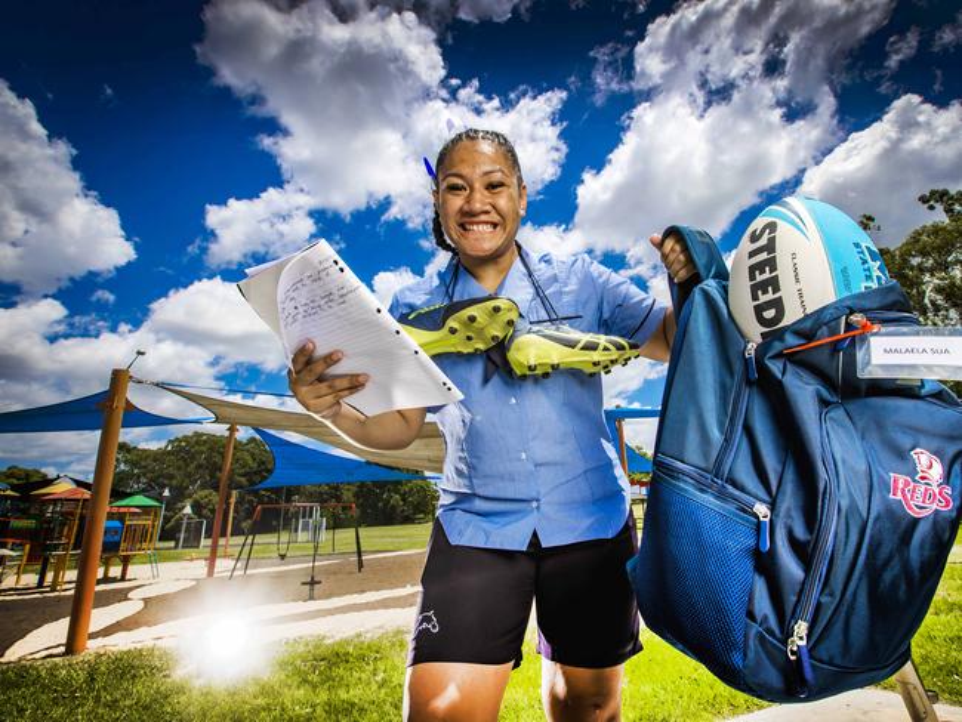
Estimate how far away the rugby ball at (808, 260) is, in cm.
97.9
